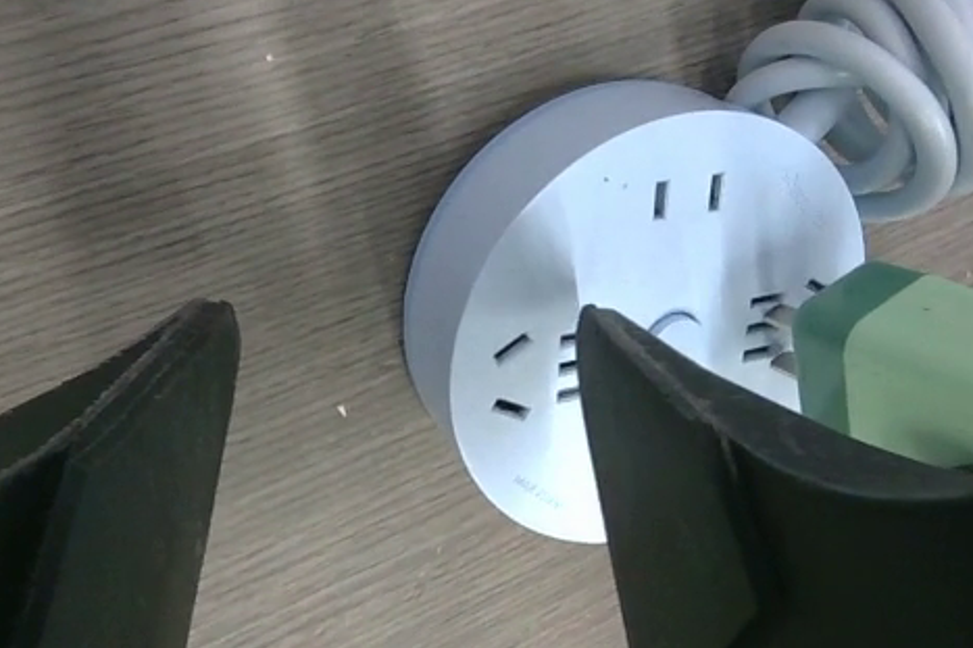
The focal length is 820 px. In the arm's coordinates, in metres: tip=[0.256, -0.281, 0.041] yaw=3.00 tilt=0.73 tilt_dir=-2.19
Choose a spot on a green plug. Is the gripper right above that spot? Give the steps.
Green plug: at (924, 365)
Where the gripper would land: (356, 280)
Offset right in the picture ≈ 0.069 m
Offset up in the picture ≈ 0.001 m
Picture right, in the arm's axes = (cos(yaw), sin(yaw)) = (cos(3.00), sin(3.00)) = (-0.990, 0.141)
Picture up, in the arm's axes = (-sin(yaw), cos(yaw)) = (-0.141, -0.990)
Move = offset right × picture right + offset up × picture up = 0.069 × (-0.990, 0.141) + 0.001 × (-0.141, -0.990) = (-0.068, 0.009) m
Goal = tip + move = (0.256, -0.281) + (-0.068, 0.009) = (0.188, -0.272) m
Length of the move = √((-0.068)² + 0.009²) = 0.069 m
Lined up (within 0.02 m)? 0.069 ≥ 0.02, so no
